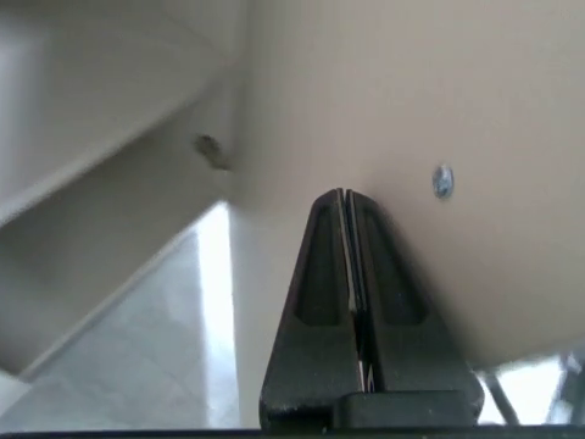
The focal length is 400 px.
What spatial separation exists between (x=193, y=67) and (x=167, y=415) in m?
0.54

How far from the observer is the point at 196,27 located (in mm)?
458

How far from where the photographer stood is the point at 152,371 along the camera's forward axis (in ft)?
2.25

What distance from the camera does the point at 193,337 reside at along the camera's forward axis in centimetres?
72.9

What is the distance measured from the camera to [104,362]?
67.4 cm

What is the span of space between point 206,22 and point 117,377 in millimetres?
564

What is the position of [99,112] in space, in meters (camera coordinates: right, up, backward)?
(-0.192, 0.106, -0.407)

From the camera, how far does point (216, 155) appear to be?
599 mm

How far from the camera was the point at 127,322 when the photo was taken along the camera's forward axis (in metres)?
0.71

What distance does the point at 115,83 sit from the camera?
1.388 ft

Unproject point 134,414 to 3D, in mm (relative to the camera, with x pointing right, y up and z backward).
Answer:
(-254, -314, -647)

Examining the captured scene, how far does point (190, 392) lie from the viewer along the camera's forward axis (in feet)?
2.24

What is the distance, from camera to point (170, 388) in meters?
0.68

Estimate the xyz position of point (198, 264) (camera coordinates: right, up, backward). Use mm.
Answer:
(-186, -88, -799)

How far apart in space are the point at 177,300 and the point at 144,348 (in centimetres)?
9.9

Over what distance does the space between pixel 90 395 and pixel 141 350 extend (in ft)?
0.32

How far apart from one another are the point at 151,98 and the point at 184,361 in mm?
469
